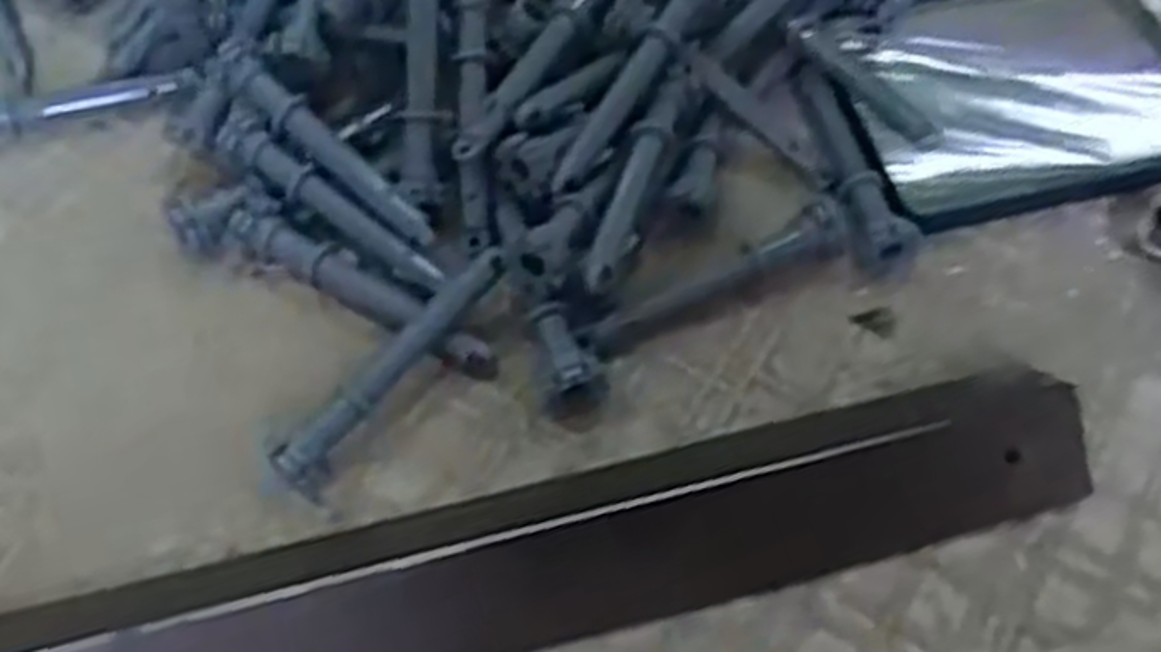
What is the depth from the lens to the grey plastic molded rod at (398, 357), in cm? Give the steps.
Edge pixels: (503, 265), (286, 484)
Real size across the view: about 9.4 cm
Size in the image = sqrt((503 - 286)^2 + (484 - 265)^2) = 308 px
Focal length: about 1240 px
Depth = focal length * real size / size in the image = 1240 * 9.4 / 308 = 37.8 cm
